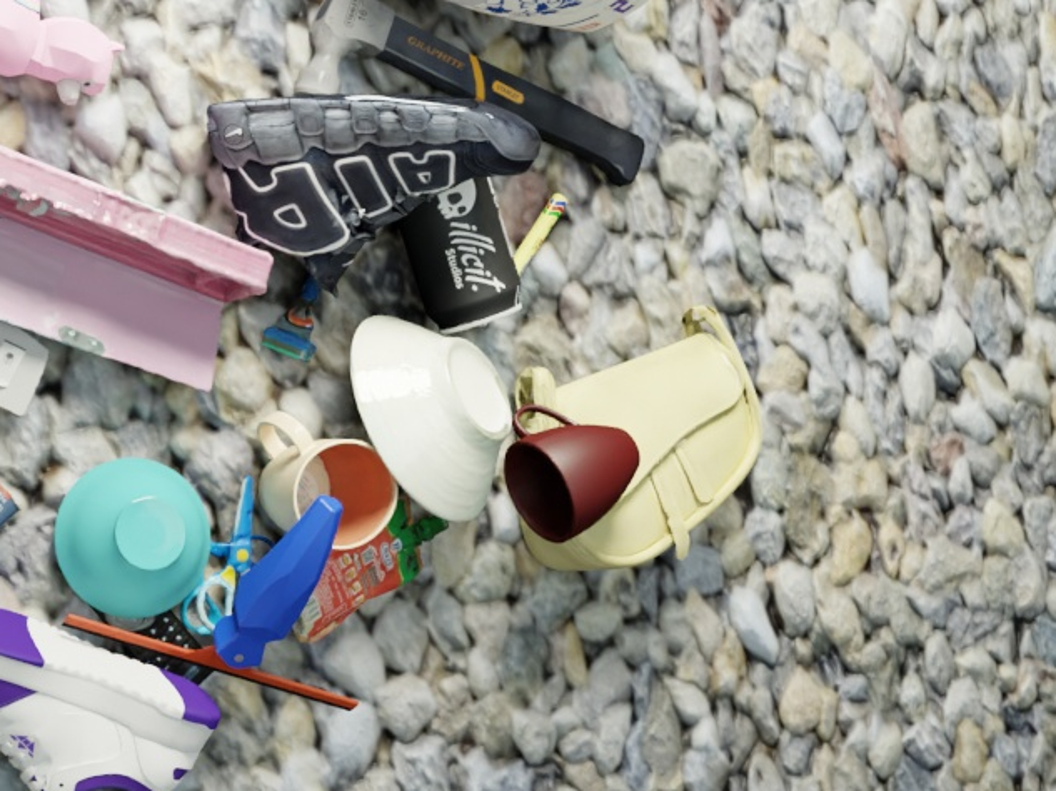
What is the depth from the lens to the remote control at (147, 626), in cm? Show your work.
Edges: (92, 606), (209, 676)
Physical span across the line of sight ~ 10.4 cm
Apparent span = sqrt((209 - 92)**2 + (676 - 606)**2) = 136 px
Focal length ~ 1530 px
Distance from the camera = focal length * physical span / apparent span = 1530 * 10.4 / 136 = 117.0 cm
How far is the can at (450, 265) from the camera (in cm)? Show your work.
Edges: (440, 192), (482, 326)
Physical span across the line of sight ~ 11.2 cm
Apparent span = sqrt((482 - 440)**2 + (326 - 192)**2) = 140 px
Distance from the camera = focal length * physical span / apparent span = 1530 * 11.2 / 140 = 122.4 cm
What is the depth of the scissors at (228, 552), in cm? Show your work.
Edges: (253, 480), (199, 635)
Physical span across the line of sight ~ 12.7 cm
Apparent span = sqrt((253 - 199)**2 + (635 - 480)**2) = 164 px
Distance from the camera = focal length * physical span / apparent span = 1530 * 12.7 / 164 = 118.5 cm
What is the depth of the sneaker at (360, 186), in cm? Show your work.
Edges: (209, 142), (542, 142)
Physical span across the line of sight ~ 25.0 cm
Apparent span = 542 - 209 = 333 px
Distance from the camera = focal length * physical span / apparent span = 1530 * 25.0 / 333 = 114.9 cm
